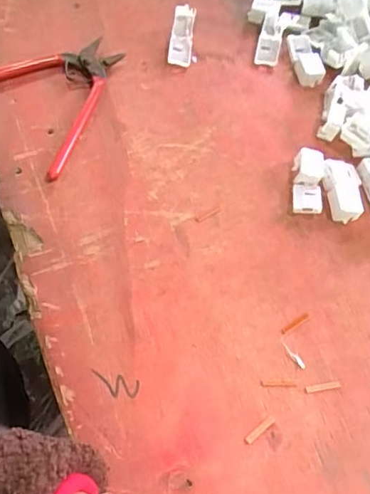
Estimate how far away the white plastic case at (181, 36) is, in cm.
43.7
